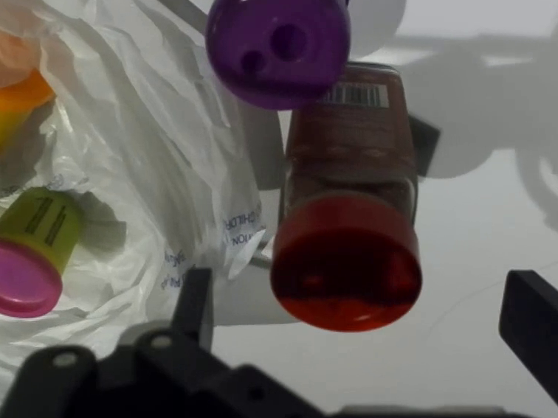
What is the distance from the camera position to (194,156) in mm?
225

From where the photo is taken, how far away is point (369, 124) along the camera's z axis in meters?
0.187

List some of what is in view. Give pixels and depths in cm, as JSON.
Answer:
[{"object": "red lid", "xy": [347, 262], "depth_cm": 15.6}, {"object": "pink-lidded cup", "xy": [12, 278], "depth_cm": 25.7}, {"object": "purple cup", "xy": [280, 33], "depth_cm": 16.3}]

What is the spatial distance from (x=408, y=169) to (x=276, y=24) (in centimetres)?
6.0

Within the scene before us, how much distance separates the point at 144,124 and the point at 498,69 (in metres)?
0.145

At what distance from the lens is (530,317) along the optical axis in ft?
0.478

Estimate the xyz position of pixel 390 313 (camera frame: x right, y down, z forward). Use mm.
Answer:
(33, 31, 163)

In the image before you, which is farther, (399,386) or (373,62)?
(399,386)

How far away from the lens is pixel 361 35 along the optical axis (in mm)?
220

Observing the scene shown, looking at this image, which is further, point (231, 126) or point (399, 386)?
point (399, 386)

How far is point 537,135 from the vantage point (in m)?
0.241

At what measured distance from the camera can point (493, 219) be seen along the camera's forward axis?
10.74 inches

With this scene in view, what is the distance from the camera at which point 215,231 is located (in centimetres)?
24.5

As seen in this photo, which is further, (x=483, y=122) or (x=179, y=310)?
(x=483, y=122)

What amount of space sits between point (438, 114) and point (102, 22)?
0.473ft

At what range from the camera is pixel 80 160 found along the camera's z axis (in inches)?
10.27

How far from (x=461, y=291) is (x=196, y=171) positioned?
17.1 centimetres

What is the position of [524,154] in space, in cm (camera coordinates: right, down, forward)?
(11.0, -2.4, 24.8)
